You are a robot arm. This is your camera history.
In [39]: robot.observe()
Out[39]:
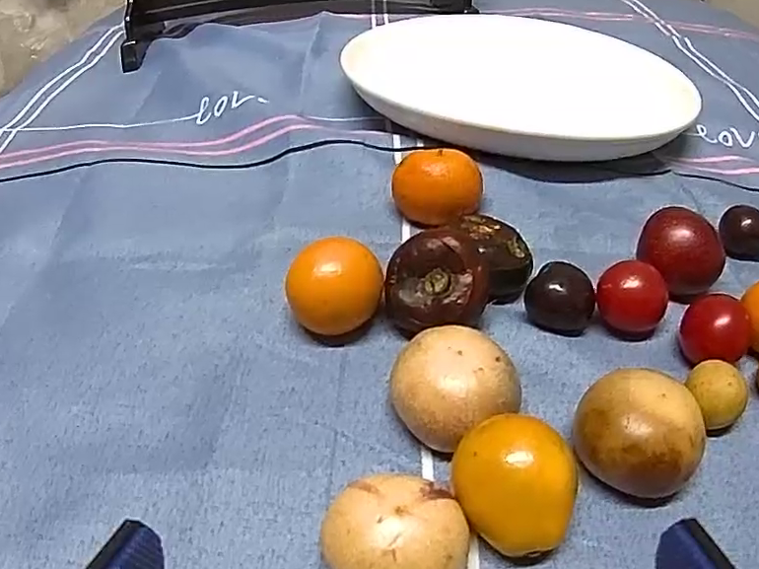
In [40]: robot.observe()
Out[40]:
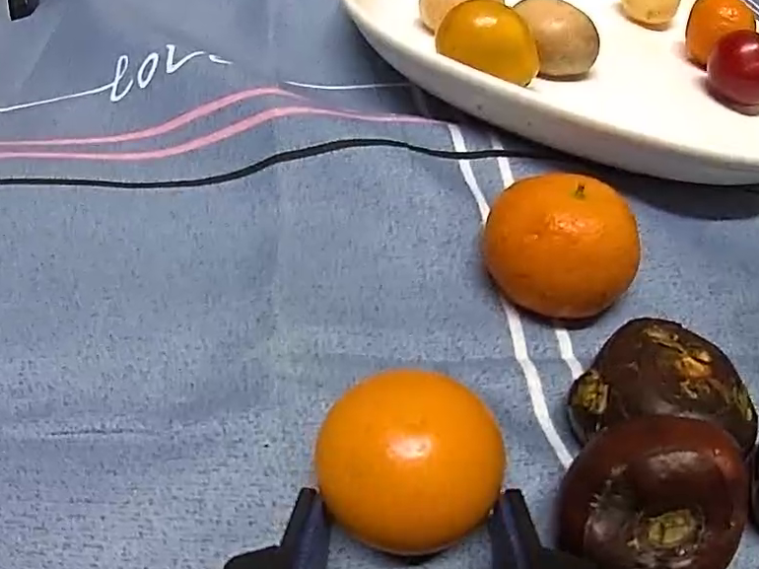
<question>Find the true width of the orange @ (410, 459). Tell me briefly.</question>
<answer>I'd put it at 1.4 inches.</answer>
